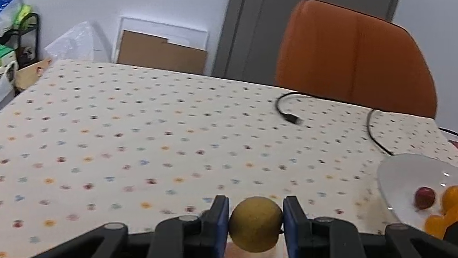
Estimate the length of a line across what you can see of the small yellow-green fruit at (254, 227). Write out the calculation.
Real size ≈ 2.2 cm
Opposite edges: (253, 252), (257, 196)
Size in pixels = √((257 − 253)² + (252 − 196)²) = 56 px
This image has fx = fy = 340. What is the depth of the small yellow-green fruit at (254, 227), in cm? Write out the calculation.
Distance from the camera = focal length × real size / size in pixels = 340 × 2.2 / 56 = 13.4 cm
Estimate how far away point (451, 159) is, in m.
0.51
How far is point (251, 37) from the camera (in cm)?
172.2
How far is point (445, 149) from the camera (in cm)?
54.3
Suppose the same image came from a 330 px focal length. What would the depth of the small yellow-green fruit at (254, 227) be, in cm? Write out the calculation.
Distance from the camera = focal length × real size / size in pixels = 330 × 2.2 / 56 = 13.0 cm
